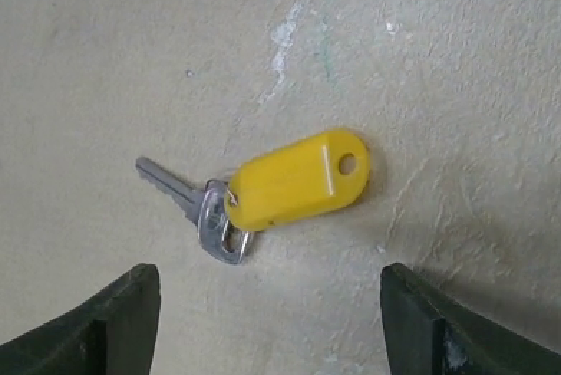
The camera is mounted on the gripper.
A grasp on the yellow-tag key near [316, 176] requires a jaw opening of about 2.1 centimetres.
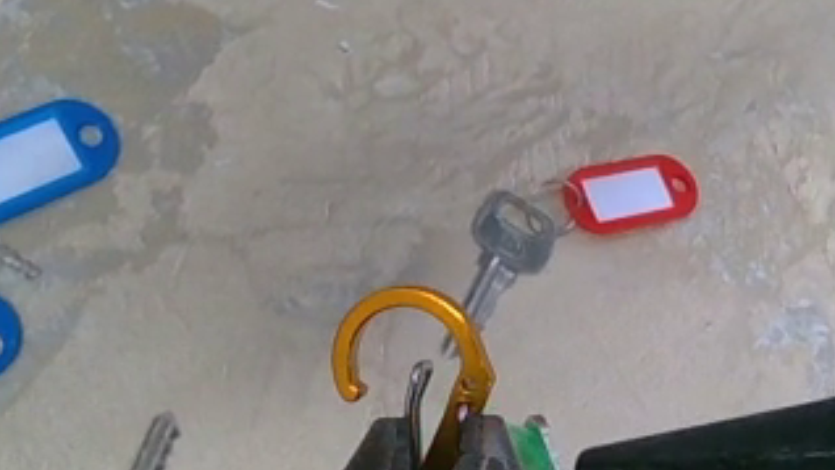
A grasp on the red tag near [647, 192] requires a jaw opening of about 2.2 centimetres.
